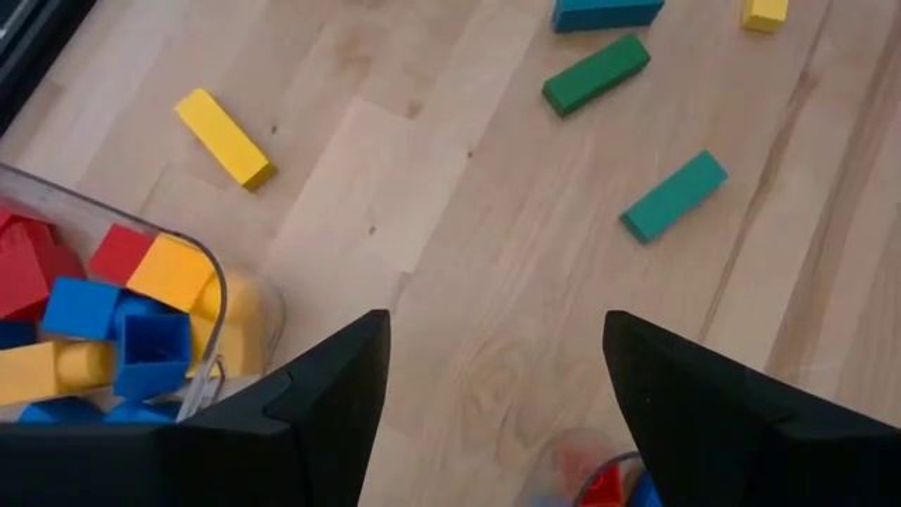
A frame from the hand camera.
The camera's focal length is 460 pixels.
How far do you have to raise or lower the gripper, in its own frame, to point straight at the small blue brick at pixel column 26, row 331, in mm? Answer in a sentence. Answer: The gripper's vertical error to the small blue brick at pixel column 26, row 331, expressed in its own frame, is 81 mm down.
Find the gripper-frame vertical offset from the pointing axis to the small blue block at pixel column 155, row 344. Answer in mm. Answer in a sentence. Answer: The gripper's vertical error to the small blue block at pixel column 155, row 344, expressed in its own frame, is 79 mm down.
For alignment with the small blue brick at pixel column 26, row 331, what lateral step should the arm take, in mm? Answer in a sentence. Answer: Taken left-right from the claw, the small blue brick at pixel column 26, row 331 is located 272 mm left.
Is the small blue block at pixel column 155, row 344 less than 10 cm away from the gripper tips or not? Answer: no
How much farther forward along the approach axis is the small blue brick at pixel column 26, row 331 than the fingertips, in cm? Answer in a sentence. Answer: The approach depth from the fingertips to the small blue brick at pixel column 26, row 331 is about 14.6 cm.
